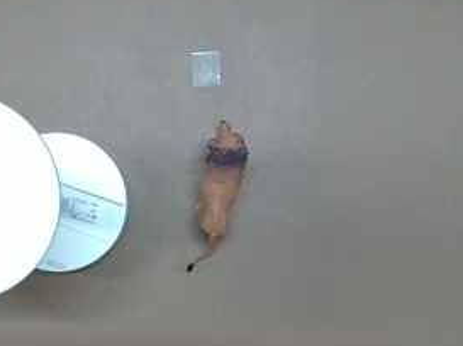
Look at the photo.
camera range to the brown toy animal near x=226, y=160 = 52 cm
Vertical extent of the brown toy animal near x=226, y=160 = 6 cm
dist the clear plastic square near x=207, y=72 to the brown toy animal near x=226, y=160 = 10 cm
